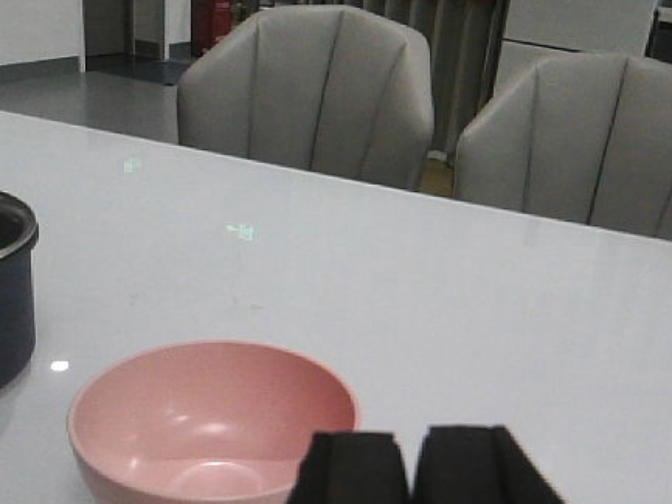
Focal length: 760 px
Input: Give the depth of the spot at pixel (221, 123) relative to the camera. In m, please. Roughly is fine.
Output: It's about 1.5m away.
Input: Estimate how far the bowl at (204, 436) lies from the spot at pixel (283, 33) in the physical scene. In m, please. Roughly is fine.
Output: I'd say 1.2m.
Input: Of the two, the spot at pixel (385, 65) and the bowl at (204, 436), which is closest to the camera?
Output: The closer one is the bowl at (204, 436).
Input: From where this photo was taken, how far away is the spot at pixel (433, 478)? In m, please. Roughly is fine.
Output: About 0.1m from the camera.
